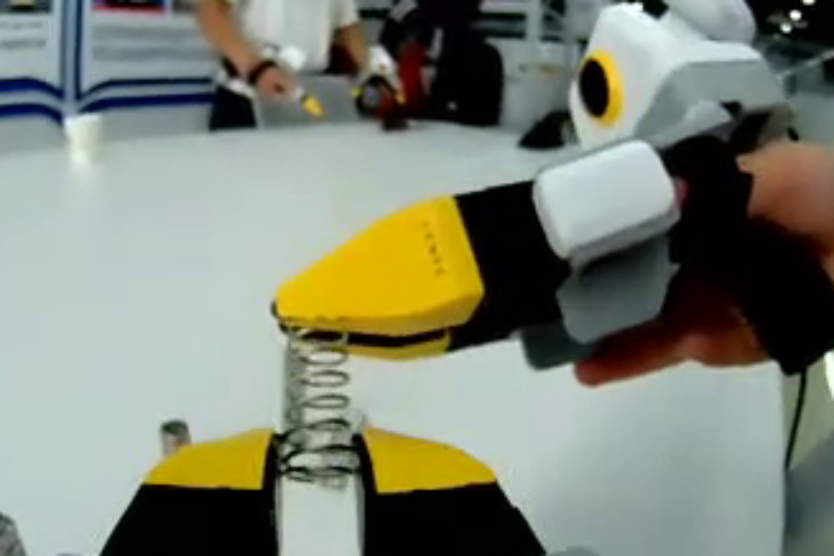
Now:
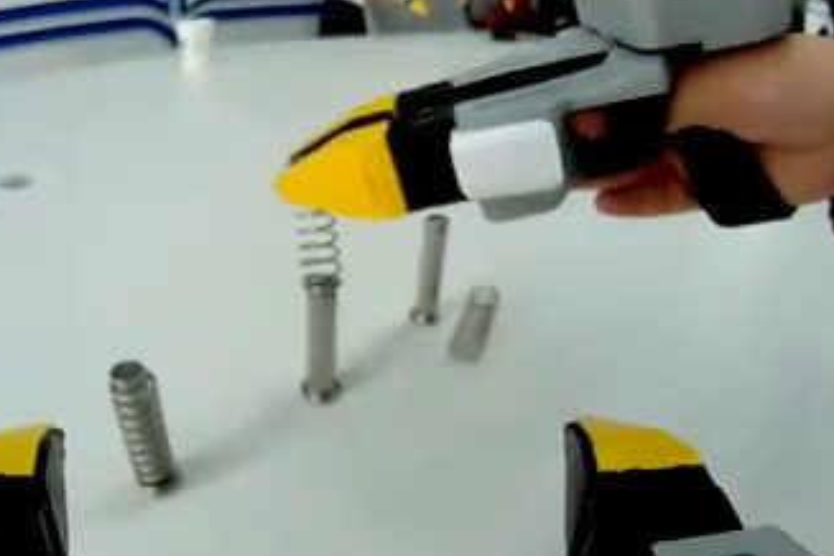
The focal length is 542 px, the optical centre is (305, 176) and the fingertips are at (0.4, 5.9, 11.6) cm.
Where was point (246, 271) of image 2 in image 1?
[117, 401]
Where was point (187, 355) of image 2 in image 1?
[56, 491]
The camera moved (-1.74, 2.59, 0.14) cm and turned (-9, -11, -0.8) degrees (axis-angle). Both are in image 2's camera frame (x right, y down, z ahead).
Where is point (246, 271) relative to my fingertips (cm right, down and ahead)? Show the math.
Match in image 1: (117, 401)
Lens distortion: too large to triangulate
Estimated depth: about 31.7 cm
Right of the camera: about -3.5 cm
Down from the camera: about 5.7 cm
From the fingertips = (right, down, depth) - fingertips = (-3.5, 5.7, 31.7) - (0.4, 5.9, 11.6) = (-3.9, -0.2, 20.1) cm
Between the fingers? no
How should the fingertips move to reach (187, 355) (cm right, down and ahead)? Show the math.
Match in image 1: (56, 491)
Lens distortion: too large to triangulate
Estimated depth: about 24.5 cm
Right of the camera: about -5.6 cm
Down from the camera: about 8.6 cm
From the fingertips = (right, down, depth) - fingertips = (-5.6, 8.6, 24.5) - (0.4, 5.9, 11.6) = (-6.0, 2.7, 12.9) cm
Between the fingers? no
